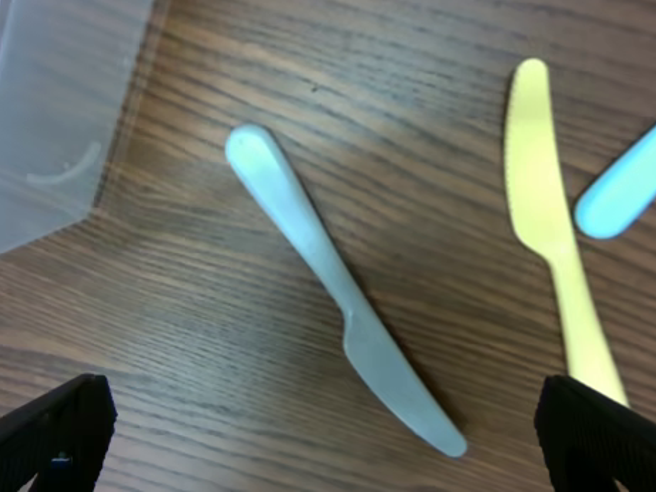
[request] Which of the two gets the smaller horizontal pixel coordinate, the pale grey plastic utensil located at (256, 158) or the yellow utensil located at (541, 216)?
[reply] the pale grey plastic utensil
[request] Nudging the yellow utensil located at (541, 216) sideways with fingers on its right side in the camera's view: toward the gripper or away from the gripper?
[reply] toward the gripper
